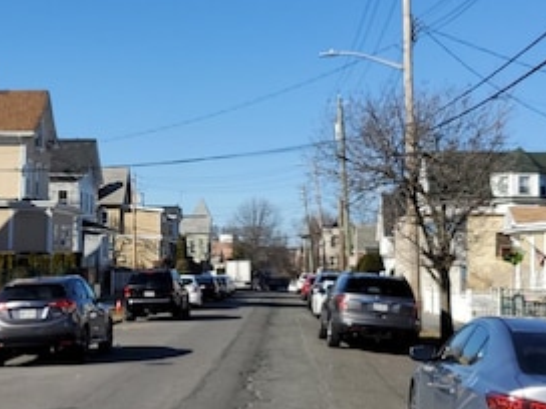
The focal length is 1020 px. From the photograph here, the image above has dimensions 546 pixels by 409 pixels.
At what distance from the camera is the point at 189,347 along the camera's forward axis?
22876 mm

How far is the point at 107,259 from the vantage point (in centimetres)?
6660

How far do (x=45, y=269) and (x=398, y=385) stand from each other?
77.2ft

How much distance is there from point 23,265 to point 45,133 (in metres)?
22.7

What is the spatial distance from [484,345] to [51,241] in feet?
133

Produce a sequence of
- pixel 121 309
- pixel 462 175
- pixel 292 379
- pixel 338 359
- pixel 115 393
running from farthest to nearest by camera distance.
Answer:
pixel 121 309
pixel 462 175
pixel 338 359
pixel 292 379
pixel 115 393

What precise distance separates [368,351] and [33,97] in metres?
37.6

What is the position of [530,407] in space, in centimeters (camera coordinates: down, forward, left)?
(136, 706, -171)

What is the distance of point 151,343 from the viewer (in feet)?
78.7

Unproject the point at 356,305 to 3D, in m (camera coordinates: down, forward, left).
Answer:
(2.27, 23.28, -1.84)

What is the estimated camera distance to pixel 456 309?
38.5 metres

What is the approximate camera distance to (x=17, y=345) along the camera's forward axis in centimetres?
1799

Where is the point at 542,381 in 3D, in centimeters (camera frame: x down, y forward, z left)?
(121, 720, -182)

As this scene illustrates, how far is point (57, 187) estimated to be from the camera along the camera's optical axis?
65.1 m

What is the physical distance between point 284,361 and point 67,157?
5351cm

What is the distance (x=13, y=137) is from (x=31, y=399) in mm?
41573

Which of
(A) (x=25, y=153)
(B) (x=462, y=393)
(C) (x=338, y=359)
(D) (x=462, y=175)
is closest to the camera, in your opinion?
(B) (x=462, y=393)

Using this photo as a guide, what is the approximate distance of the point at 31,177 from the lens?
5406 centimetres

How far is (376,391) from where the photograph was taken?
15776 mm

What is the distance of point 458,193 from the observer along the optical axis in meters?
26.7

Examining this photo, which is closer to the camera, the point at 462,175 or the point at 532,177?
the point at 462,175

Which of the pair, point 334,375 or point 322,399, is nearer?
point 322,399

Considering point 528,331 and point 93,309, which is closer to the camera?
point 528,331
